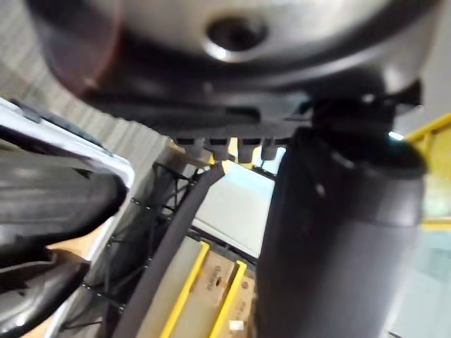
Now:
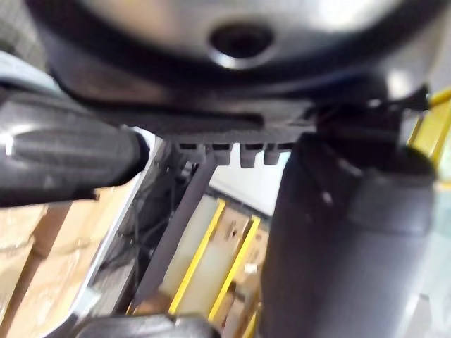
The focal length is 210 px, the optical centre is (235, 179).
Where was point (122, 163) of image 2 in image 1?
[93, 207]
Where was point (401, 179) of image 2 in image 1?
on the gripper
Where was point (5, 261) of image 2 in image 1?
out of view
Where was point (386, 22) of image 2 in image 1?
on the gripper
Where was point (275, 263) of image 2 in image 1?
on the gripper
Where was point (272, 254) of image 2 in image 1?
on the gripper
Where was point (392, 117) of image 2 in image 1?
on the gripper
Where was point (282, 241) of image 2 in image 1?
on the gripper
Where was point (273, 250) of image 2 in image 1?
on the gripper
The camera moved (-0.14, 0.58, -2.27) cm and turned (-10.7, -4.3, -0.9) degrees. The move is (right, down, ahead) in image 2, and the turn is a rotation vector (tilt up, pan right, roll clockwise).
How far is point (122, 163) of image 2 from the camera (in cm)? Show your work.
Same point in image 1: (93, 207)
Lens distortion: small
Without the rotation = (93, 207) rotated by (10.7, 4.3, 0.9) degrees = (116, 165)
Parallax in x = 116 - 122 = -6 px, too small to triangulate
Depth by eye: about 45.1 cm
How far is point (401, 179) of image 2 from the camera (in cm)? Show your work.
Same point in image 1: it moves with the camera, so can't triangulate
Depth by eye: about 4.2 cm
